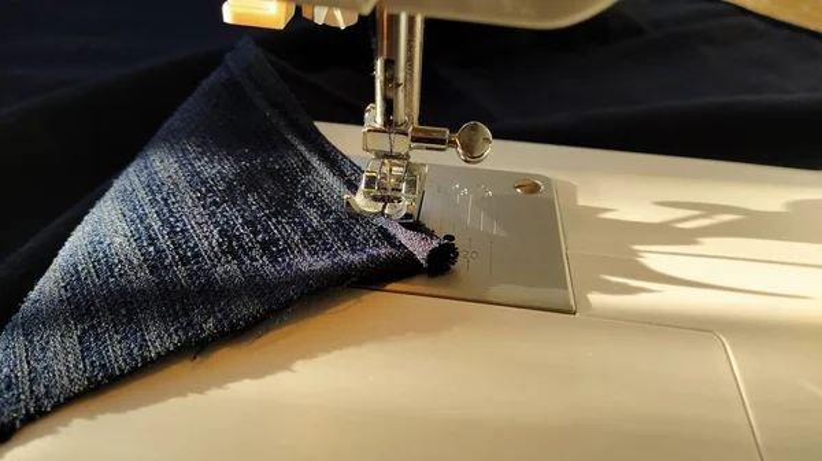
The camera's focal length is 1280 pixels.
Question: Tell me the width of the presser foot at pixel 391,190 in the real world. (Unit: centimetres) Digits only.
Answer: 1.9

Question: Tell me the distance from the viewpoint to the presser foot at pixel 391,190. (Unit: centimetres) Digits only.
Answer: 37.5

